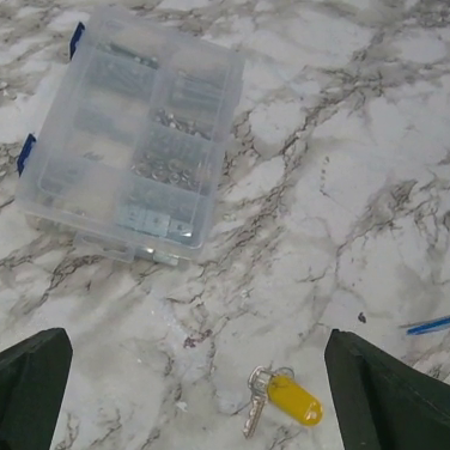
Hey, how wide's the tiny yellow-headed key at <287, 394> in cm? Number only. 2.3
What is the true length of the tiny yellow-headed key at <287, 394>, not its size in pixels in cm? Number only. 4.8
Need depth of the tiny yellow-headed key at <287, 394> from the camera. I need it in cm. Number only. 35.0
